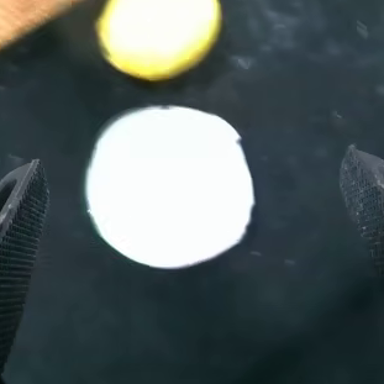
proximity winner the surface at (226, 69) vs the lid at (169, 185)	The lid at (169, 185).
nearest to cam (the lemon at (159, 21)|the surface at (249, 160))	The lemon at (159, 21).
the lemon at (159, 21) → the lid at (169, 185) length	10.2 cm.
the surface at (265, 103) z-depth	29.9 cm.
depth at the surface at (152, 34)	24.2 cm.
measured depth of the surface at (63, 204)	26.4 cm.
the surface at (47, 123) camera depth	27.1 cm.
